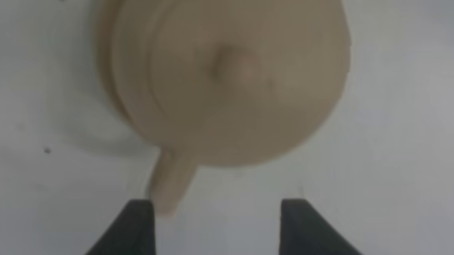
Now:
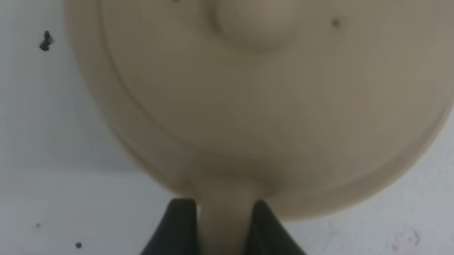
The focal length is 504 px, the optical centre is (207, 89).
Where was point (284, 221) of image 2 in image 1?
[208, 150]
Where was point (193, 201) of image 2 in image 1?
on the gripper
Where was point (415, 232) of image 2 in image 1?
[302, 178]
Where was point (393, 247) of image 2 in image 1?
[285, 187]
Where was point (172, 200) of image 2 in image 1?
on the gripper
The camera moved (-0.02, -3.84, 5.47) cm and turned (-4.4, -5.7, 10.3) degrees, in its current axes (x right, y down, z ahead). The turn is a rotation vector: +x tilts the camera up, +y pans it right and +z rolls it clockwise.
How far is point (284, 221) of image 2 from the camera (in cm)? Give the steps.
In image 1: (208, 150)
Lens distortion: small
Without the rotation = (208, 150) rotated by (4.4, 5.7, -10.3) degrees = (265, 106)
Disparity in y = 106 - 221 = -115 px
Pixels from centre = 106 - 89 = 17 px
Depth = (focal length · move down - pixels from centre · move ahead) / disparity = (504 · (-3.84) - 17 · 5.47) / (-115) = (-1935.36 - 92.99) / (-115) = -2028.35 / (-115) = 17.6 cm
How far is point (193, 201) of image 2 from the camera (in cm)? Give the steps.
In image 1: it moves with the camera, so can't triangulate
Depth by eye ≈ 11.7 cm
